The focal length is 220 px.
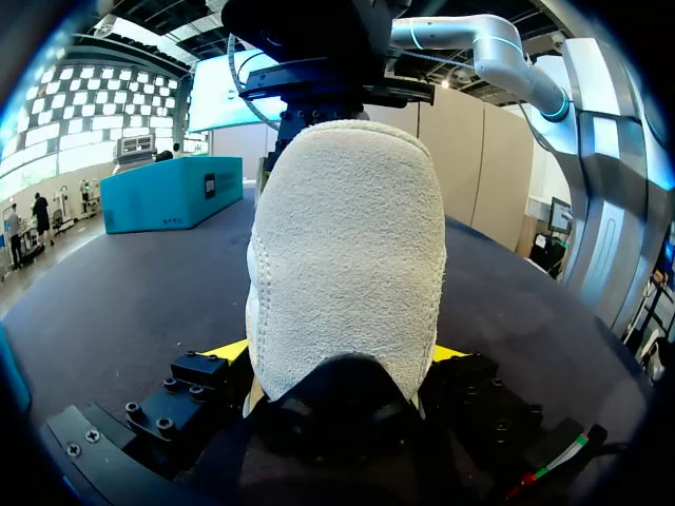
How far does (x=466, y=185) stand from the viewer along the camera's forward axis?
2.02 m

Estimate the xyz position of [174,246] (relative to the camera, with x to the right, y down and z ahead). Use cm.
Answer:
(-25.3, -1.9, 28.4)

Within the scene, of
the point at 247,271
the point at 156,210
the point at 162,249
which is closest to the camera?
the point at 247,271

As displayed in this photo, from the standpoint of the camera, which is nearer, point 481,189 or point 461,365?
point 461,365

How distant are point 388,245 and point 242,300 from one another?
160 millimetres

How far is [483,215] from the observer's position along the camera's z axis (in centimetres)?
214.9

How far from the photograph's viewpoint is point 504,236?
2.22 m

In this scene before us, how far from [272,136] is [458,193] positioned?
2.10 meters

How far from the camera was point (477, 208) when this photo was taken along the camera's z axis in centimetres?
212.2

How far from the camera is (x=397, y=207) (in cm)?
5.9

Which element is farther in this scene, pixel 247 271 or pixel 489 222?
pixel 489 222

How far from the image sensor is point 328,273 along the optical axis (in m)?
0.06

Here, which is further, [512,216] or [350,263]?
[512,216]

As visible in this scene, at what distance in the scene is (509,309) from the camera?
0.585 ft

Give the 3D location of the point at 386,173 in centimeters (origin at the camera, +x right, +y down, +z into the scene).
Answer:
(1.4, -2.4, 5.9)

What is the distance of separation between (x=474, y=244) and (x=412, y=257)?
15.66 inches

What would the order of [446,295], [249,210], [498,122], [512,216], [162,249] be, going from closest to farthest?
1. [446,295]
2. [162,249]
3. [249,210]
4. [498,122]
5. [512,216]

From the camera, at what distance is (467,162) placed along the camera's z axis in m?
1.91

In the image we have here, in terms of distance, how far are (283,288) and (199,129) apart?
1790 millimetres

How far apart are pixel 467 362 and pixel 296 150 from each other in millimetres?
93

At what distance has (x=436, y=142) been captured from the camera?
186.1cm

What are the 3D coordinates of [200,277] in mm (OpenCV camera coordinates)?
(-146, 21, 210)

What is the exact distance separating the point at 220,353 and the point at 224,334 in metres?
0.07
